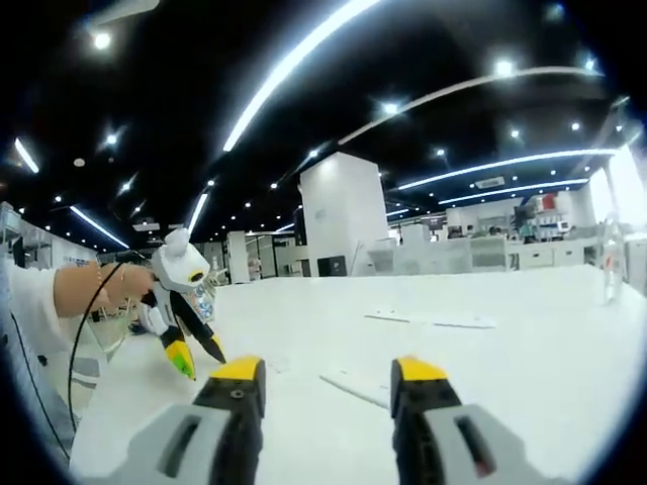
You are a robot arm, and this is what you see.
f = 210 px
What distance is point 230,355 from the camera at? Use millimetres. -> 318 millimetres
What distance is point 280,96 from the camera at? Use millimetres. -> 1923 millimetres
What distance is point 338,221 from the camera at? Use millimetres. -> 3034 millimetres
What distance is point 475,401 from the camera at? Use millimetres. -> 128 millimetres
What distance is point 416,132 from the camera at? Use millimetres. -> 2783 millimetres
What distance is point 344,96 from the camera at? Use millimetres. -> 2025 millimetres
